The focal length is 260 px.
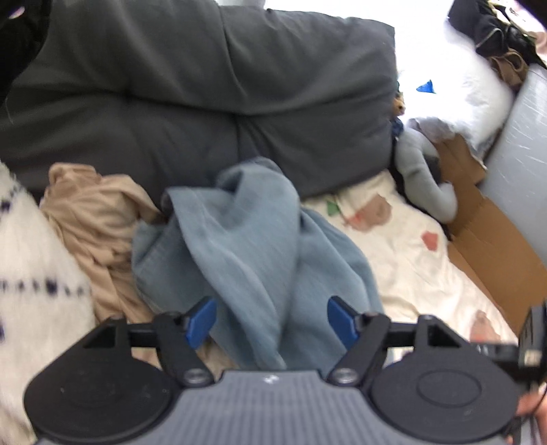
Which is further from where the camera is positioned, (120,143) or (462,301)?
(462,301)

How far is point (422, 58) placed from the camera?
0.546 meters

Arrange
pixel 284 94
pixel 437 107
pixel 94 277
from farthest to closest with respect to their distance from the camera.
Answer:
pixel 437 107 → pixel 284 94 → pixel 94 277

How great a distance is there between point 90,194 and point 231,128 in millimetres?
249

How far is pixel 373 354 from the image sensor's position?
0.069m

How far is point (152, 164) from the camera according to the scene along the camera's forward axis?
1.095 feet

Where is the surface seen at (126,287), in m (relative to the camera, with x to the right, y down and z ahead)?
(-0.172, 0.059, 0.250)

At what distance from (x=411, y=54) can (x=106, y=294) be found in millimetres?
923

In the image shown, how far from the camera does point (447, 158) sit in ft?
2.231

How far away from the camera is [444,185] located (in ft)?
2.151

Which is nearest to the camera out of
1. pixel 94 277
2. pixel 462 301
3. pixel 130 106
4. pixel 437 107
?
pixel 94 277

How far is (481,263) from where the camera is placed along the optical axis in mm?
638

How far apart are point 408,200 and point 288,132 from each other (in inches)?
15.82

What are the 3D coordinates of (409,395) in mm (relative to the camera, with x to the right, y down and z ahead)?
(33, 39, 46)

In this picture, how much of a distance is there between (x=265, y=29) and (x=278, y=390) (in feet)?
1.472

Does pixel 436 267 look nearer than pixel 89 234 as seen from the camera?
No

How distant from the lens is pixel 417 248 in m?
0.535

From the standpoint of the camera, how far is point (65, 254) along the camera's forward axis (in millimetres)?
185

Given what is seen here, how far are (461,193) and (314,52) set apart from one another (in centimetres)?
66.1

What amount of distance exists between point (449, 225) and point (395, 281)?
48.3cm

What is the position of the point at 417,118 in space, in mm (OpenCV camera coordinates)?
(470, -389, 679)

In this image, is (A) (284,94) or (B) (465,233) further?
(B) (465,233)

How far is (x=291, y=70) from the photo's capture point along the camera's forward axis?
36.5 centimetres
